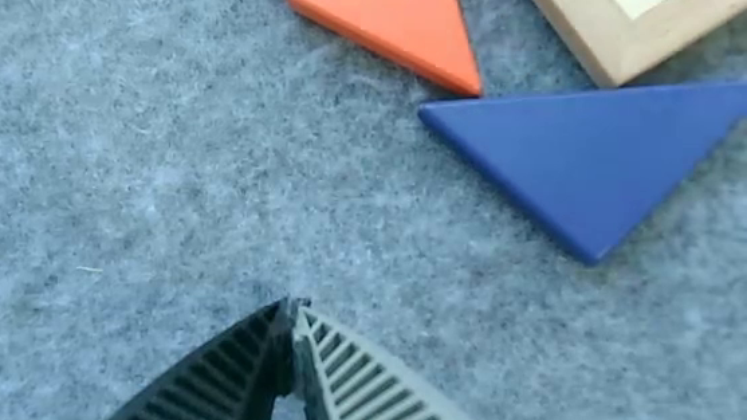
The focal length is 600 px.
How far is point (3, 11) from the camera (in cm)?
15.5
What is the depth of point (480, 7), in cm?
13.5
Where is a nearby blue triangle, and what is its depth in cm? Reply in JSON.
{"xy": [598, 164], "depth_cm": 12.0}
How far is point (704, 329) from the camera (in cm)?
12.2
